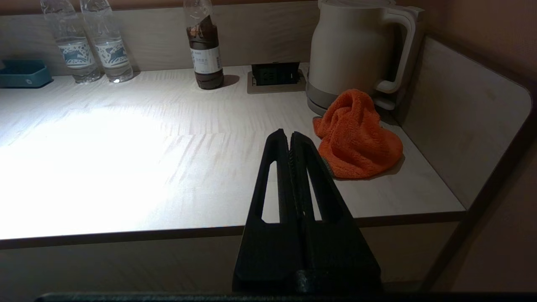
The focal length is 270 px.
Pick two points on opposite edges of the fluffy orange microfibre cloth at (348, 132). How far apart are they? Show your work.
Actual size ≈ 12.5 cm
Edge pixels: (330, 105), (377, 173)
Size in pixels = √((377 - 330)² + (173 - 105)²) = 83 px
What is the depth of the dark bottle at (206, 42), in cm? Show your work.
Actual size ≈ 6.0 cm
Edge pixels: (189, 45), (218, 41)
Size in pixels = √((218 - 189)² + (45 - 41)²) = 29 px
Depth = focal length · actual size / size in pixels = 270 · 6.0 / 29 = 55.9 cm
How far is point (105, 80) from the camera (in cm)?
69.3
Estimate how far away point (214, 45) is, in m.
0.572
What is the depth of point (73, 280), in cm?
37.2
